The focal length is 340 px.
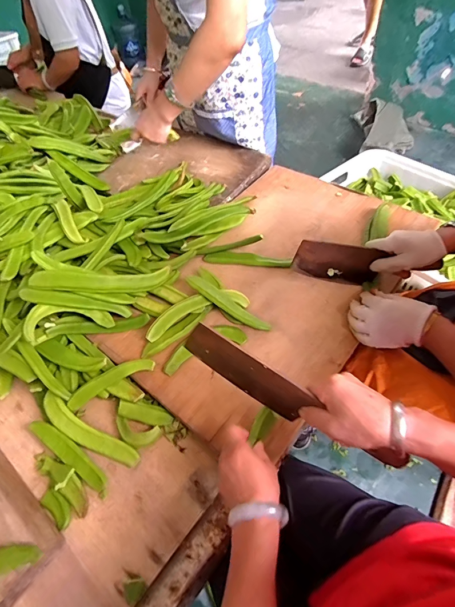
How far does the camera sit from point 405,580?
36.8 cm

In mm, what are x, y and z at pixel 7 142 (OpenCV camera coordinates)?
(-584, -427, 914)

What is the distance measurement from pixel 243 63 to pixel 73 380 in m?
0.815

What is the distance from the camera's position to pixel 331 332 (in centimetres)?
59.9

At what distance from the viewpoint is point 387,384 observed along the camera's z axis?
605 mm

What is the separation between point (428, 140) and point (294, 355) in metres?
2.279

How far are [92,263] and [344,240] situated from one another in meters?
0.531

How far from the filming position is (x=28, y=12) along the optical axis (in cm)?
120.7

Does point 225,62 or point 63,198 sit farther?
point 63,198

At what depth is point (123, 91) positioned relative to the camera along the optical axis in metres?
1.535

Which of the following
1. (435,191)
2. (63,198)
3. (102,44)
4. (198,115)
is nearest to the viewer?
(63,198)

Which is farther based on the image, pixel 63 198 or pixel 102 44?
pixel 102 44

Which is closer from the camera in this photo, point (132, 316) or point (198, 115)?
point (132, 316)

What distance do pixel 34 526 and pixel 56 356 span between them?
0.260 metres

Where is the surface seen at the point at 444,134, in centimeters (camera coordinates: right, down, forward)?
(138.0, -107.5, 218.4)

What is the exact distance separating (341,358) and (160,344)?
0.313 metres

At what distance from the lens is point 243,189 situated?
89.3 cm

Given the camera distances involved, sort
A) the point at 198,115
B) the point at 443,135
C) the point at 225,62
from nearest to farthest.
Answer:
the point at 225,62, the point at 198,115, the point at 443,135

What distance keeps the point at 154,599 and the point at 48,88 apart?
1.746 m

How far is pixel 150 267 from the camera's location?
71.7 centimetres

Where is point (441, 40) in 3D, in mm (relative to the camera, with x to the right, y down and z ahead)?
(1234, -1517, 1984)

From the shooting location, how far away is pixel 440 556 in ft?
1.276

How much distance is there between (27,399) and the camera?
620 mm
